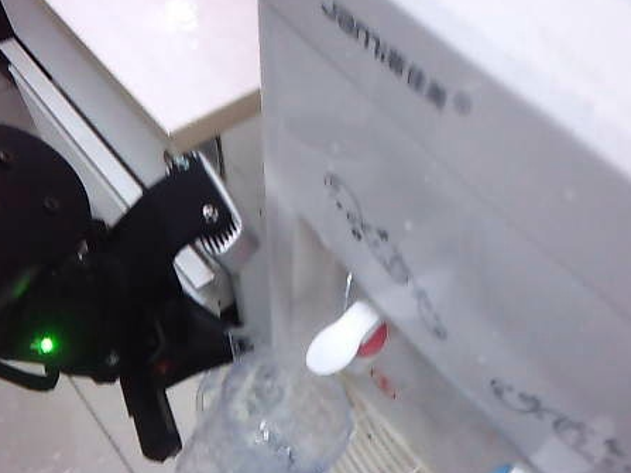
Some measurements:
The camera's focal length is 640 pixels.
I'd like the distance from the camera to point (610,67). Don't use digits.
one hundred seventy-three millimetres
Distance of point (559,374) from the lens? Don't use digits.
two hundred fifteen millimetres
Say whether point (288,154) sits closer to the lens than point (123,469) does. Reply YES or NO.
YES
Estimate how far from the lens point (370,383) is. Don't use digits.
four hundred eighty-one millimetres
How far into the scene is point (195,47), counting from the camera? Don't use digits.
four hundred eighty millimetres
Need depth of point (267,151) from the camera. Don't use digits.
three hundred twenty millimetres
